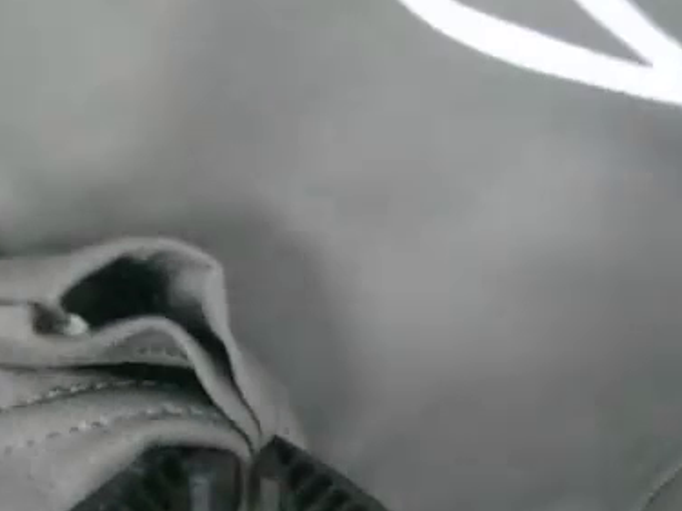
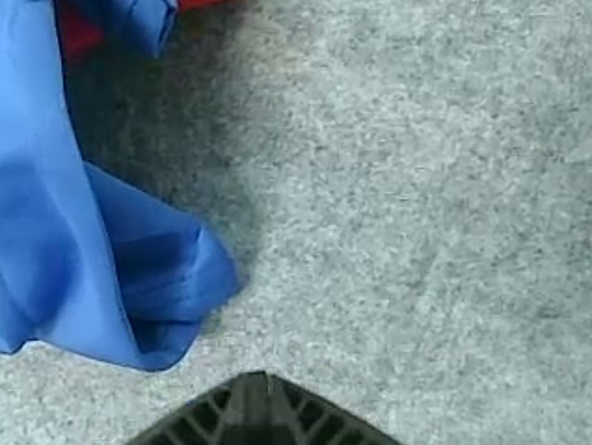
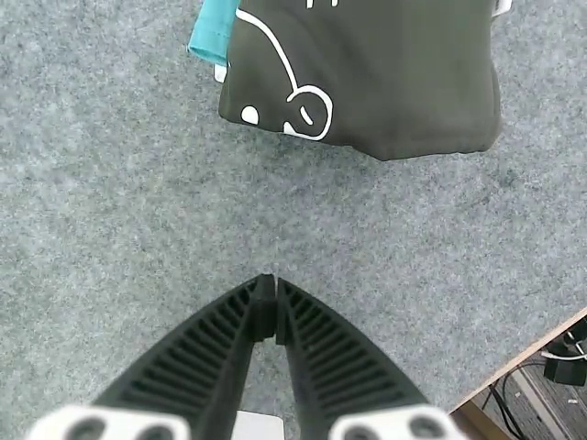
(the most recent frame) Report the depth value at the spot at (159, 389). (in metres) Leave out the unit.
0.084
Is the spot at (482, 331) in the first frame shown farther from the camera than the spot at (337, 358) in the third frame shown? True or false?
True
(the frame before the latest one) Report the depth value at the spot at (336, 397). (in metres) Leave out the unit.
0.285
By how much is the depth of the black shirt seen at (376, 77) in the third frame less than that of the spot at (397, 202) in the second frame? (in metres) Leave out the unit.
0.078
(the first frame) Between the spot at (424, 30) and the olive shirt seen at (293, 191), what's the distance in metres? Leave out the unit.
0.032
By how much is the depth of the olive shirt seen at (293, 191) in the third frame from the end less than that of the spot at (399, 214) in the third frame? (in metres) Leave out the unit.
0.136
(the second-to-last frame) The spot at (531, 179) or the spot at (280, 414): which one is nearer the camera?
spot at (280, 414)
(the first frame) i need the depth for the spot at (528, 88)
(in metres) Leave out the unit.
0.135
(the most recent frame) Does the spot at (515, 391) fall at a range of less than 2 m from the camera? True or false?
True
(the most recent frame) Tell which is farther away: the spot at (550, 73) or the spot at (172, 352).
spot at (550, 73)
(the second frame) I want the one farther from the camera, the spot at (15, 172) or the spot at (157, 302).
spot at (157, 302)
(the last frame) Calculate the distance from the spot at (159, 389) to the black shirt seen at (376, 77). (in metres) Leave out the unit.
0.177
